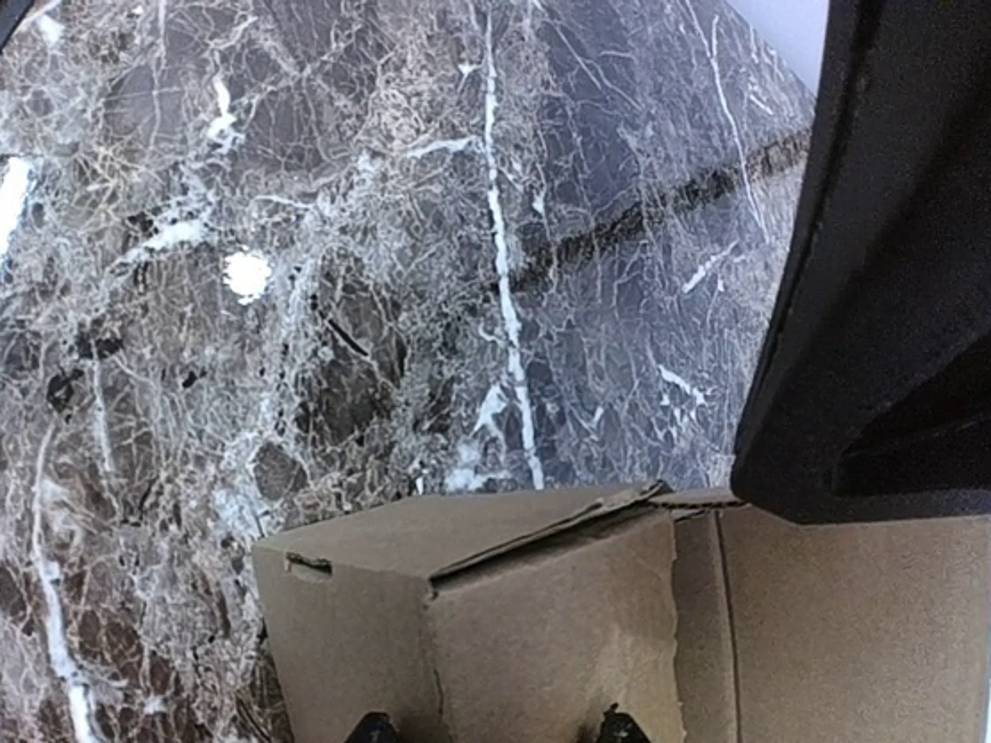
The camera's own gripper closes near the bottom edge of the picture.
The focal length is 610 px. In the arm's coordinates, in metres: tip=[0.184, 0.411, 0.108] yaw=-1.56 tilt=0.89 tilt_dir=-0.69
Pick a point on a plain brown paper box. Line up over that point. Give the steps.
Plain brown paper box: at (490, 620)
Where the gripper would land: (497, 740)
Offset right in the image ≈ -0.009 m
Offset up in the image ≈ 0.023 m
Image right, in the arm's axes = (cos(yaw), sin(yaw)) = (cos(-1.56), sin(-1.56)) = (0.011, -1.000)
Image up, in the arm's axes = (-sin(yaw), cos(yaw)) = (1.000, 0.011)
Move = offset right * image right + offset up * image up = -0.009 * (0.011, -1.000) + 0.023 * (1.000, 0.011) = (0.023, 0.009) m
New position = tip + move = (0.184, 0.411) + (0.023, 0.009) = (0.207, 0.420) m
Length of the move = sqrt(0.023^2 + 0.009^2) = 0.025 m
Lined up before the move (within 0.02 m)? 0.025 >= 0.02, so no
